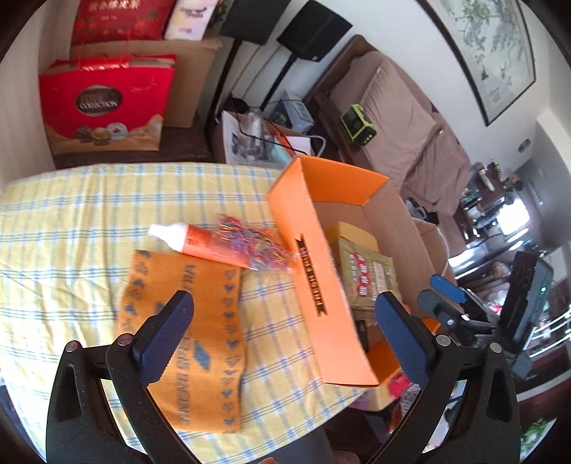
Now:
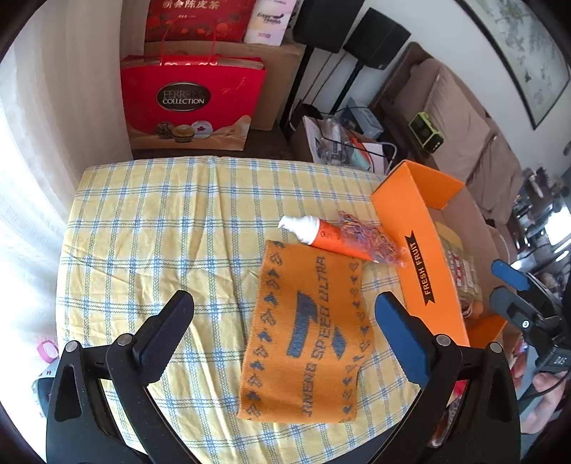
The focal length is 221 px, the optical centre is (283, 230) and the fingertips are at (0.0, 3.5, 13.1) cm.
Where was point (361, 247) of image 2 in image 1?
[234, 254]
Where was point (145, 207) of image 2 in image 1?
[45, 220]
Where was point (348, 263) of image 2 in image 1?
[223, 271]
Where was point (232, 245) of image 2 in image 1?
[110, 254]
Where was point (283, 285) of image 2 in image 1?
[145, 295]
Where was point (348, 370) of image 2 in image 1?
[225, 382]
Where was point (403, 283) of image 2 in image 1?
[298, 290]
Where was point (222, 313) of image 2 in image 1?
[100, 320]
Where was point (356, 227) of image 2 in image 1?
[232, 232]
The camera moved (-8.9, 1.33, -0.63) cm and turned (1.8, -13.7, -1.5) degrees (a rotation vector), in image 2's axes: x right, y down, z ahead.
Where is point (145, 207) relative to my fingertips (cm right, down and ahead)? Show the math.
Same point in image 1: (45, 220)
Lens distortion: too large to triangulate
Estimated depth: about 21.9 cm
Right of the camera: about -16.0 cm
Down from the camera: about -2.7 cm
Offset = (right, down, depth) - fingertips = (-16.0, -2.7, 21.9) - (0.0, 3.5, 13.1) = (-16.0, -6.2, 8.8) cm
Would the fingertips close on that exact spot? no
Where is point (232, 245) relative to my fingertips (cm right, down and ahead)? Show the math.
Same point in image 1: (110, 254)
Lens distortion: too large to triangulate
Estimated depth: about 23.6 cm
Right of the camera: about -5.6 cm
Down from the camera: about 1.6 cm
Offset = (right, down, depth) - fingertips = (-5.6, 1.6, 23.6) - (0.0, 3.5, 13.1) = (-5.6, -1.9, 10.5) cm
Would the fingertips close on that exact spot? no
